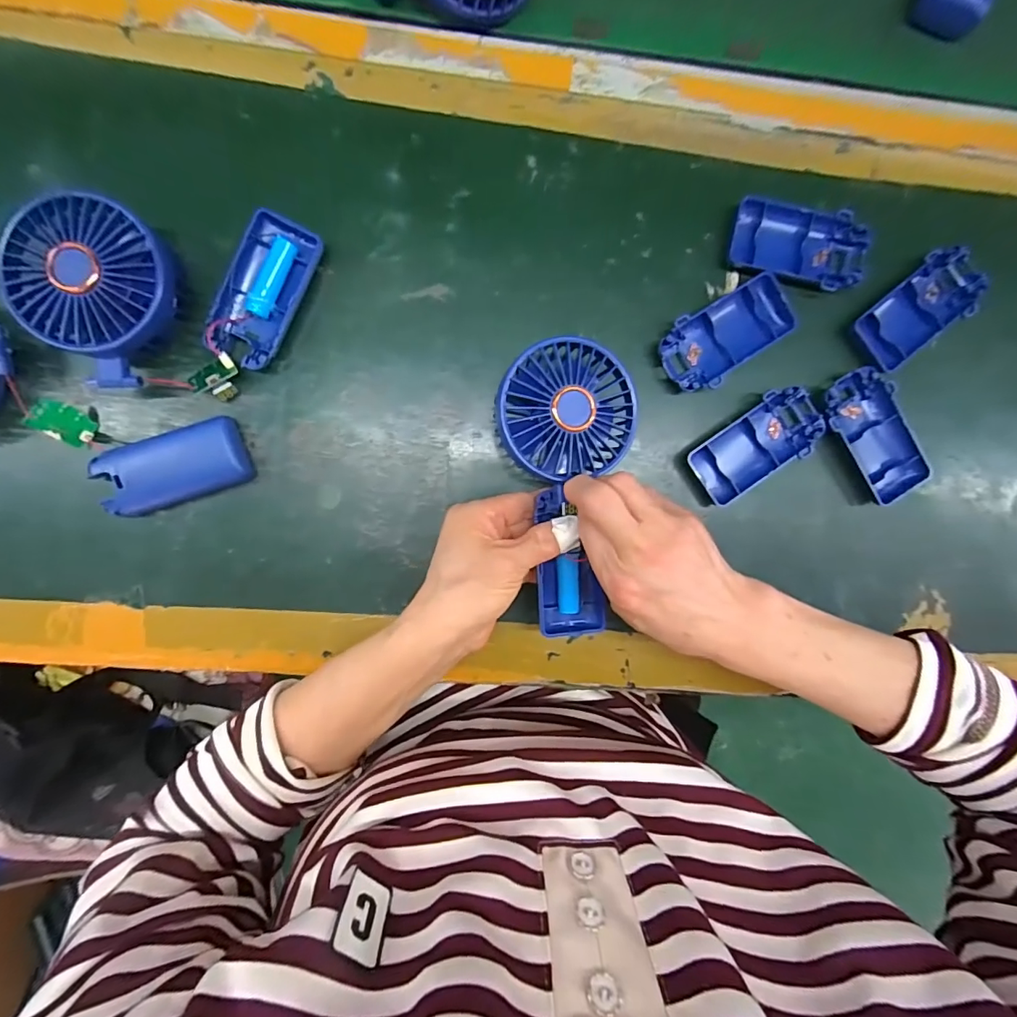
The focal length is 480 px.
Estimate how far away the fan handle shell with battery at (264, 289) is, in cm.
31.2
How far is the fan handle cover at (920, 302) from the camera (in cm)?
34.5
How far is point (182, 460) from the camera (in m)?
0.304
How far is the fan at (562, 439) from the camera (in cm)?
30.5
